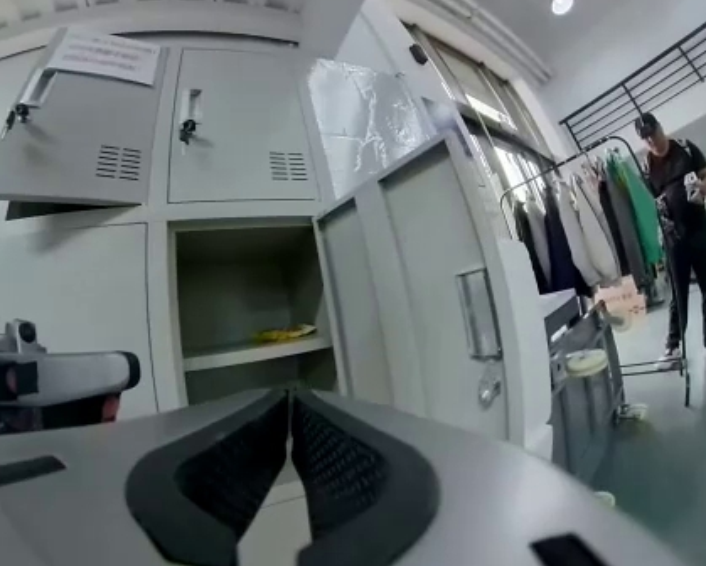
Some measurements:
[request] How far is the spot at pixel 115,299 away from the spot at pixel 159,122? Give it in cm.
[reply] 32.7 centimetres
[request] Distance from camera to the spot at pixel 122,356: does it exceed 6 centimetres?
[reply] yes
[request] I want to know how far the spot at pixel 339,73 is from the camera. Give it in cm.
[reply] 64.2 centimetres
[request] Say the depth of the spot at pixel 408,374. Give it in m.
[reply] 0.358 metres
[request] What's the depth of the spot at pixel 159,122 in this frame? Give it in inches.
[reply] 12.4 inches
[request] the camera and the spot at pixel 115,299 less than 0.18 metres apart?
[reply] no
